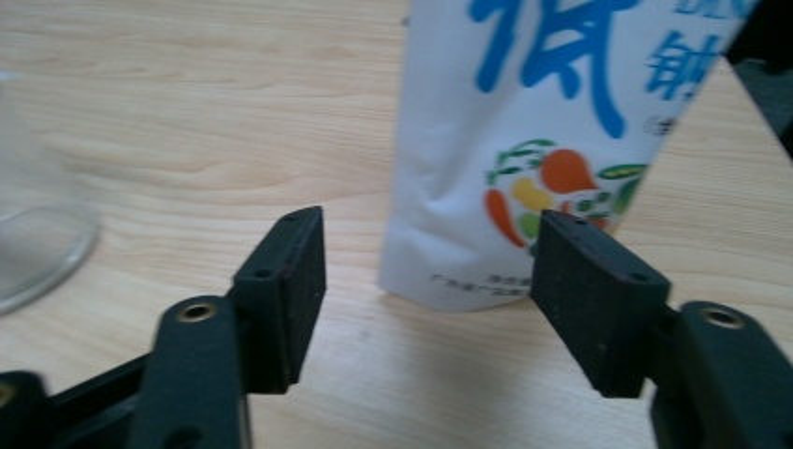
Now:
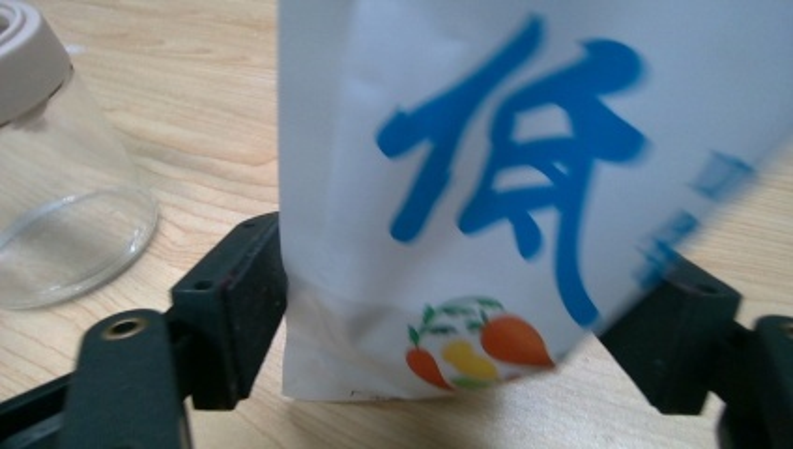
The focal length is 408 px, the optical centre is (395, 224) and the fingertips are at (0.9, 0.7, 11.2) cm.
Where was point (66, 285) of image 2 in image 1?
[6, 297]
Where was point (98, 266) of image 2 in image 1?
[36, 277]
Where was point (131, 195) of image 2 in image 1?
[68, 209]
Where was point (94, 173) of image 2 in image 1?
[28, 192]
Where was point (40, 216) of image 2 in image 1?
out of view
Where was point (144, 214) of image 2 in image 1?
[83, 225]
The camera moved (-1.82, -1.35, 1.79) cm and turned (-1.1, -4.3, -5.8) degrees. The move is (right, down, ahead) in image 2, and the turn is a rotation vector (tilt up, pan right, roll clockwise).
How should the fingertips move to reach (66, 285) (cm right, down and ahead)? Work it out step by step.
Match in image 1: (6, 297)
Lens distortion: small
Without the rotation = (6, 297) rotated by (1.1, 4.3, 5.8) degrees = (57, 249)
Shift in y = 249 - 285 = -36 px
Pixels from centre = 249 - 224 = 25 px
Depth = (focal length * move down - pixels from centre * move ahead) / shift = (408 * (-1.35) - 25 * 1.79) / (-36) = (-550.8 - 44.75) / (-36) = -595.55 / (-36) = 16.5 cm
Right of the camera: about -13.5 cm
Down from the camera: about 2.5 cm
From the fingertips = (right, down, depth) - fingertips = (-13.5, 2.5, 16.5) - (0.9, 0.7, 11.2) = (-14.4, 1.8, 5.3) cm
Between the fingers? no
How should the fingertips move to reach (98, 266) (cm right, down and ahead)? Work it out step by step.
Match in image 1: (36, 277)
Lens distortion: small
Without the rotation = (36, 277) rotated by (1.1, 4.3, 5.8) degrees = (85, 233)
Shift in y = 233 - 266 = -33 px
Pixels from centre = 233 - 224 = 9 px
Depth = (focal length * move down - pixels from centre * move ahead) / shift = (408 * (-1.35) - 9 * 1.79) / (-33) = (-550.8 - 16.11) / (-33) = -566.91 / (-33) = 17.2 cm
Right of the camera: about -12.7 cm
Down from the camera: about 1.8 cm
From the fingertips = (right, down, depth) - fingertips = (-12.7, 1.8, 17.2) - (0.9, 0.7, 11.2) = (-13.6, 1.1, 6.0) cm
Between the fingers? no
